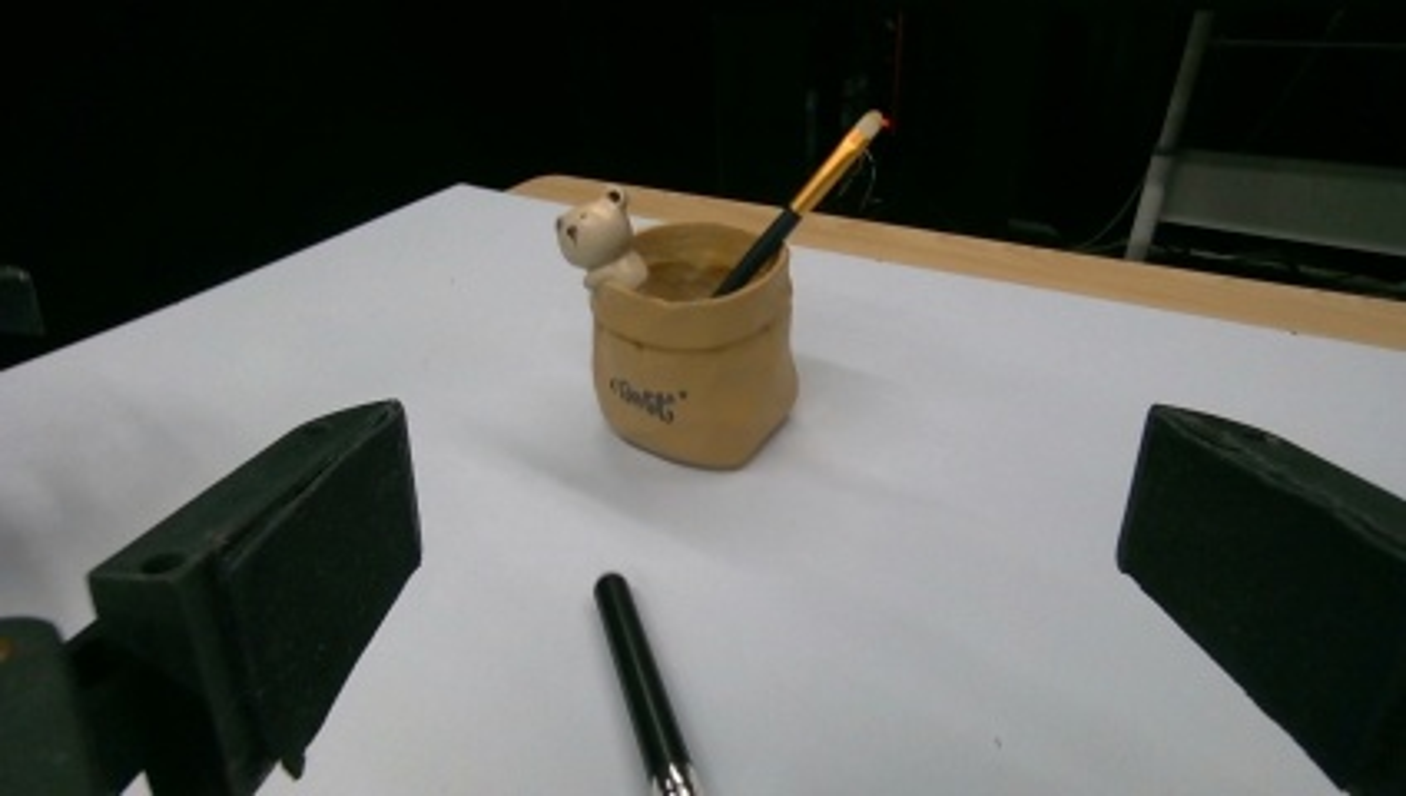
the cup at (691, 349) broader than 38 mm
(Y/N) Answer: Y
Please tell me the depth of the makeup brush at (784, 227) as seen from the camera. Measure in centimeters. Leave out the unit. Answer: 26.6
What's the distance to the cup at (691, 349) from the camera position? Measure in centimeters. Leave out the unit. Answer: 25.4
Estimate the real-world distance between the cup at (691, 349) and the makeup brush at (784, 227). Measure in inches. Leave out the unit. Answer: 2.3
